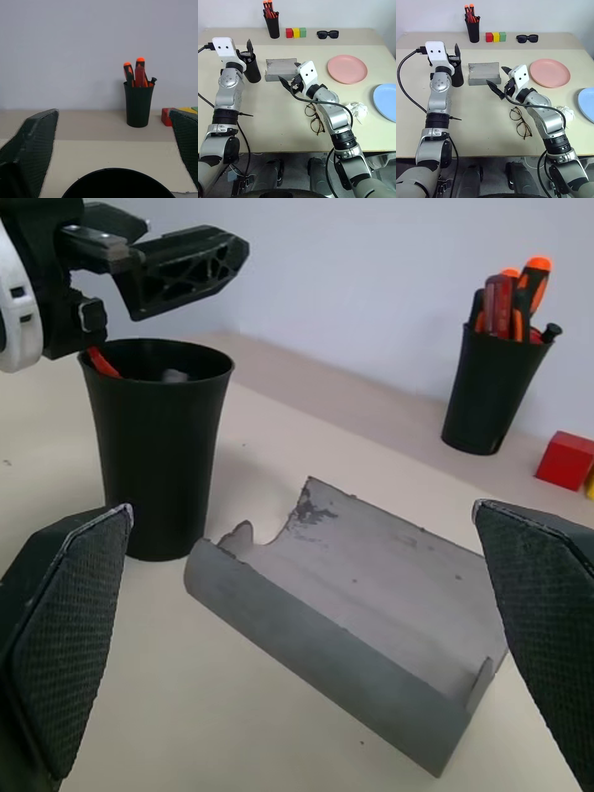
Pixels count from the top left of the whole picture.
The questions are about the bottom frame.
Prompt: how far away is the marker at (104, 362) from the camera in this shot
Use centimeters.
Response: The camera is 22.3 centimeters from the marker at (104, 362).

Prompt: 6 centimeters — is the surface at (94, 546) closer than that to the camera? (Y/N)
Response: N

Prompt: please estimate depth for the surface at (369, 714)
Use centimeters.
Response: Around 21.4 centimeters.

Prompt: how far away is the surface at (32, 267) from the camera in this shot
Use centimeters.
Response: Roughly 16.2 centimeters.

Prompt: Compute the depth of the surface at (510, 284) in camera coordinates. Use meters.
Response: Its depth is about 0.443 meters.

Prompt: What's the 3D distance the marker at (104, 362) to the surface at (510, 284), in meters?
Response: ~0.373 meters

